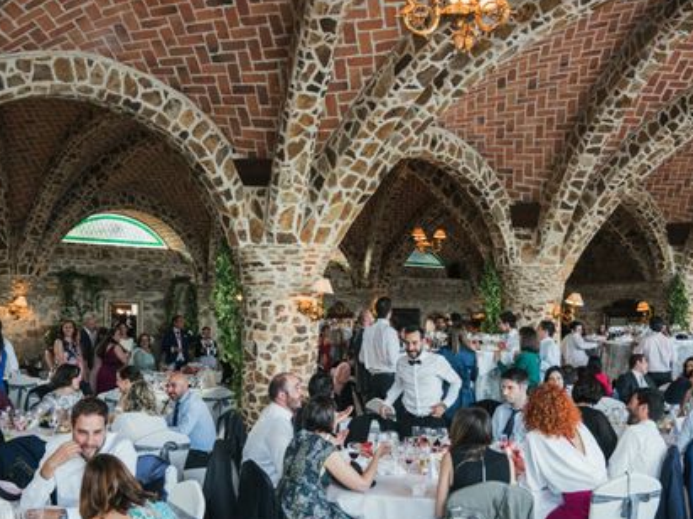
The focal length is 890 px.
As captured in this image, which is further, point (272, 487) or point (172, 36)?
point (172, 36)

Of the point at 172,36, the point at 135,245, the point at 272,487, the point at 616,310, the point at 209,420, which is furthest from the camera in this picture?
the point at 616,310

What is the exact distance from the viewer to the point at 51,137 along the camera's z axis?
49.1 ft

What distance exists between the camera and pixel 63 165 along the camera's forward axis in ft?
50.3

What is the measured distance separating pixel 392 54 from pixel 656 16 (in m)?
3.36

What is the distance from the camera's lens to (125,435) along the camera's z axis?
6027 millimetres

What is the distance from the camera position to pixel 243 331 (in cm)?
1035

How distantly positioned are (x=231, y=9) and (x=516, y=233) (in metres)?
7.13

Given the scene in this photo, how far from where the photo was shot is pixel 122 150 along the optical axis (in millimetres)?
16009

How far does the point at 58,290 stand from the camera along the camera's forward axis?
57.7ft

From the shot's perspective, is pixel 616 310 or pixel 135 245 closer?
pixel 135 245

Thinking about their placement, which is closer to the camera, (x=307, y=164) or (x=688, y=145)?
(x=307, y=164)

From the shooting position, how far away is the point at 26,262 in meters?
16.5

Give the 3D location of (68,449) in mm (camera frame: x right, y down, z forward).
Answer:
(-1276, 871, 4136)

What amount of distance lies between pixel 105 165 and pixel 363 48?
8399 millimetres

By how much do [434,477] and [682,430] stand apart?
85.1 inches

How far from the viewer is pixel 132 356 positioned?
43.1 feet

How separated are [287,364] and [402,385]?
2686 mm

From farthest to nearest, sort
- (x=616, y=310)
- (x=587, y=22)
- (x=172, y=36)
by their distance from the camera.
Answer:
(x=616, y=310) > (x=587, y=22) > (x=172, y=36)

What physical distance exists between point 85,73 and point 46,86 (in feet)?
1.47

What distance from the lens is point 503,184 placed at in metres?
14.0

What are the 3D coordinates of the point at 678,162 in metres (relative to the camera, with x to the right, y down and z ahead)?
(6.12, -1.79, 16.28)

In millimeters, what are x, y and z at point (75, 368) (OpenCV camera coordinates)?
(-2122, 852, 7059)
